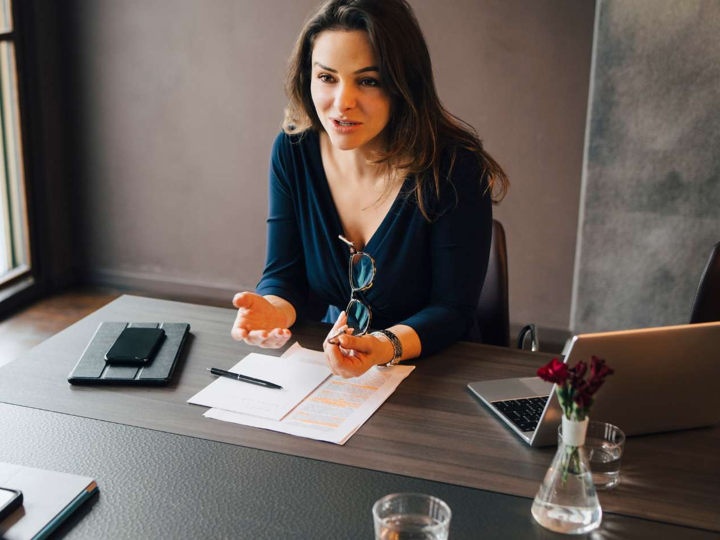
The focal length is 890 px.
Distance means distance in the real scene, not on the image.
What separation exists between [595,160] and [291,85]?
137cm

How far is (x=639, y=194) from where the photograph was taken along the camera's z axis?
124 inches

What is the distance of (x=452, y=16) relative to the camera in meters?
3.74

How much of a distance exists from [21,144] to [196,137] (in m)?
0.82

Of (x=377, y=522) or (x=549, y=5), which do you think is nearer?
(x=377, y=522)

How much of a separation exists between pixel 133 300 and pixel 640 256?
1.90 m

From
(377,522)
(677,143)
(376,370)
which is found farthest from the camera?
(677,143)

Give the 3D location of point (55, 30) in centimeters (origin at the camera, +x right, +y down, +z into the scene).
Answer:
(-146, -116, 417)

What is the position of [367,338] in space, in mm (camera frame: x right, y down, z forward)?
(13, 126, 1644)

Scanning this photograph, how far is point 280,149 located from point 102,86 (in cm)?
236

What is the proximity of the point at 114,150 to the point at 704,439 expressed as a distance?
3476mm

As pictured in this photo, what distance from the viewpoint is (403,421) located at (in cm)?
149

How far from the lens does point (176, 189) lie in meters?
4.32

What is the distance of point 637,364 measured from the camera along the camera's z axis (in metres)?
1.37

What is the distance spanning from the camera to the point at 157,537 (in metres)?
1.14

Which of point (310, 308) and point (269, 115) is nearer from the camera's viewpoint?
point (310, 308)

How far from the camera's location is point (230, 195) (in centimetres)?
424

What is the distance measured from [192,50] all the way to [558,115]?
1680mm

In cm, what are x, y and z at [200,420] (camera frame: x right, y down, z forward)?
(-27, 25, 146)

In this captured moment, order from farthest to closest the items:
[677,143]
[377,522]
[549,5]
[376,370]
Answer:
[549,5] > [677,143] > [376,370] > [377,522]

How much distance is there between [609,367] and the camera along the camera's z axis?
1.34 m

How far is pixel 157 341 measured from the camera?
1.72 meters

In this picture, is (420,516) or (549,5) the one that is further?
(549,5)
